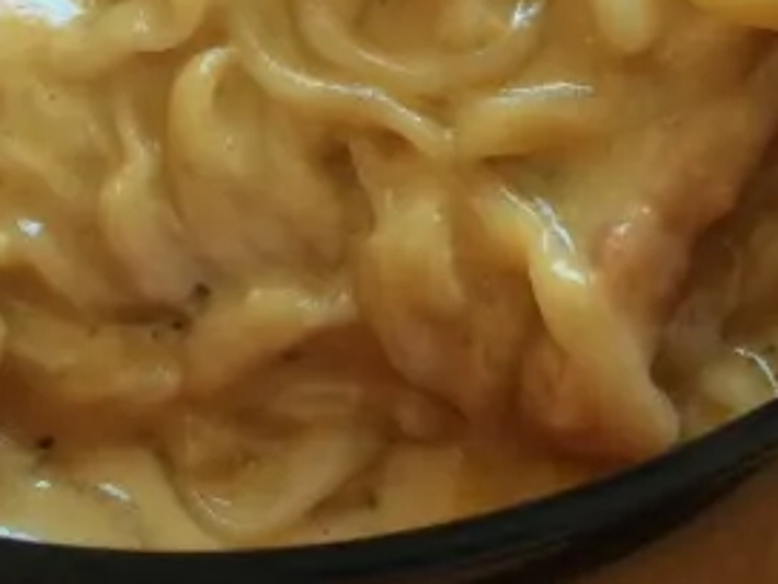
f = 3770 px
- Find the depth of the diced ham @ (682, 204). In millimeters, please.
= 346
